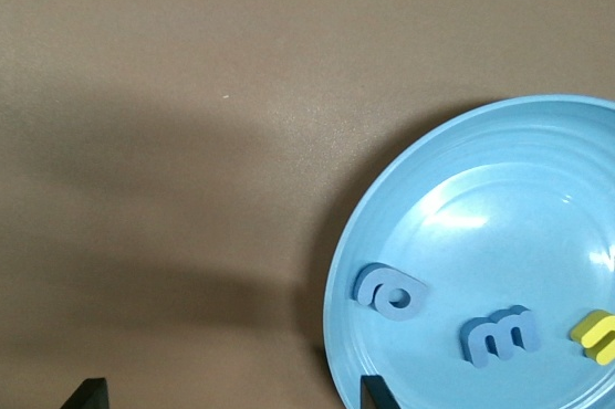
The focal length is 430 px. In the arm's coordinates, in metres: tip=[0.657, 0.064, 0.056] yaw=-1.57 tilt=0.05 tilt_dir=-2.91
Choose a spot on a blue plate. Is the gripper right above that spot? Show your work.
Blue plate: pixel (493, 210)
Where the gripper would land: (240, 324)
Offset right in the image ~ 0.126 m
Offset up in the image ~ 0.058 m
Image right, in the arm's axes = (cos(yaw), sin(yaw)) = (cos(-1.57), sin(-1.57)) = (0.001, -1.000)
Image up, in the arm's axes = (-sin(yaw), cos(yaw)) = (1.000, 0.001)
Move = offset right * image right + offset up * image up = 0.126 * (0.001, -1.000) + 0.058 * (1.000, 0.001) = (0.058, -0.126) m
Goal = tip + move = (0.657, 0.064) + (0.058, -0.126) = (0.715, -0.062) m
Distance to move = sqrt(0.058**2 + (-0.126)**2) = 0.139 m
Lined up (within 0.02 m)? 0.139 >= 0.02, so no
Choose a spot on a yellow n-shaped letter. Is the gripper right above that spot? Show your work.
Yellow n-shaped letter: pixel (594, 332)
Where the gripper would land: (240, 324)
Offset right in the image ~ 0.181 m
Offset up in the image ~ -0.005 m
Image right, in the arm's axes = (cos(yaw), sin(yaw)) = (cos(-1.57), sin(-1.57)) = (0.001, -1.000)
Image up, in the arm's axes = (-sin(yaw), cos(yaw)) = (1.000, 0.001)
Move = offset right * image right + offset up * image up = 0.181 * (0.001, -1.000) + (-0.005) * (1.000, 0.001) = (-0.005, -0.181) m
Goal = tip + move = (0.657, 0.064) + (-0.005, -0.181) = (0.652, -0.117) m
Distance to move = sqrt((-0.005)**2 + (-0.181)**2) = 0.181 m
Lined up (within 0.02 m)? 0.181 >= 0.02, so no
